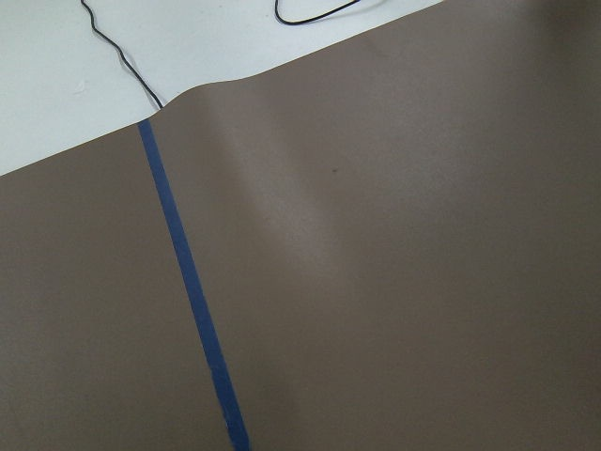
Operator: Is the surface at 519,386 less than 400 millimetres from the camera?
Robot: Yes.
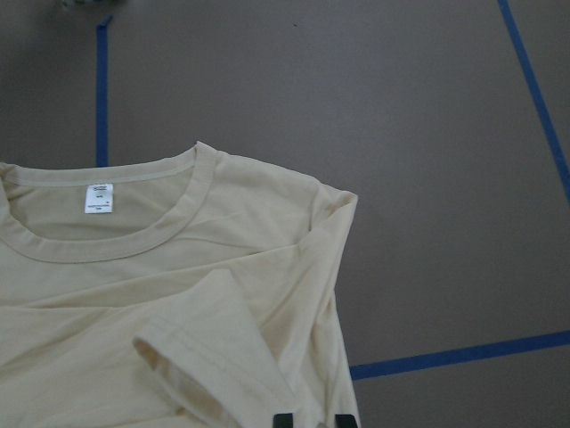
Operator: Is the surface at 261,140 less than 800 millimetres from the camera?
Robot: Yes.
